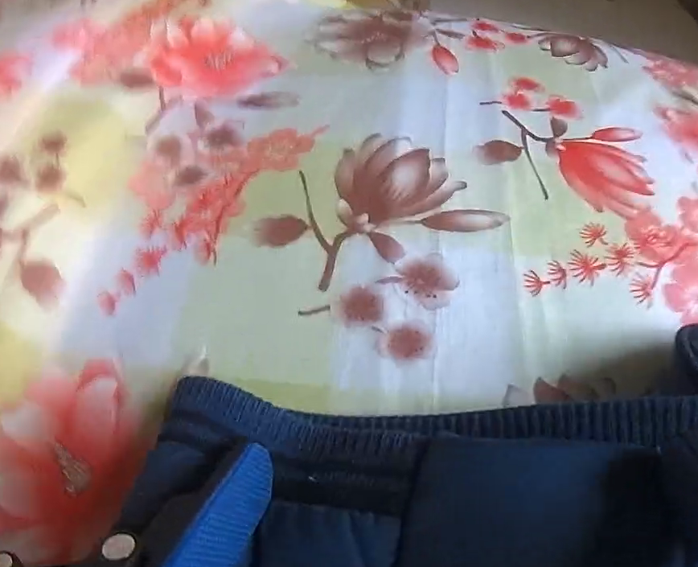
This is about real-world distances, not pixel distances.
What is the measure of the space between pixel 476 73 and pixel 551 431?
203 millimetres

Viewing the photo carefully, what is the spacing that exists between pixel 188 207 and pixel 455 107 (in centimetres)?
13.4

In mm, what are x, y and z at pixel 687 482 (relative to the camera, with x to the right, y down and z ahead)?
(71, 44, 83)

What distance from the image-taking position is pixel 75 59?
0.716 feet

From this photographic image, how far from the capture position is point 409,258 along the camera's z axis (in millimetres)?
178

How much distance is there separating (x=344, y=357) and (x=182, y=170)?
0.119 meters

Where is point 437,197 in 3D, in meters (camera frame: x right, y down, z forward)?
(0.035, -0.035, 0.195)

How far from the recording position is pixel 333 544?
0.376ft

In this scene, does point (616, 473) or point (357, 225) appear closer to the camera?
point (616, 473)

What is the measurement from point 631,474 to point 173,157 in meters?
0.217

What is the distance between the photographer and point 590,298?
164 millimetres

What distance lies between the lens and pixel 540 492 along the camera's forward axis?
0.108 metres

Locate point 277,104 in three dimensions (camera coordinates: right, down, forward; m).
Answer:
(-0.039, -0.089, 0.238)

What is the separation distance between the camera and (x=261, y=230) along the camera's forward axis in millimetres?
191

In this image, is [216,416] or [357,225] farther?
[357,225]

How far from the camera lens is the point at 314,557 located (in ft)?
0.372

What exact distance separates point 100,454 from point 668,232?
0.237m

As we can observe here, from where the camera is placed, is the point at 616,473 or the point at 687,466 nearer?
the point at 687,466

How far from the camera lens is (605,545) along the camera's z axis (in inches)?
3.73

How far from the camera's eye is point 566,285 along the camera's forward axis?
168mm

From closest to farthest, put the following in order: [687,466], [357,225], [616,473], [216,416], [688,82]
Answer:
[687,466] → [616,473] → [216,416] → [357,225] → [688,82]

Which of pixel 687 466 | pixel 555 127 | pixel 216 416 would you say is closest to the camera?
pixel 687 466

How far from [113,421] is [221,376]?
4.2 cm
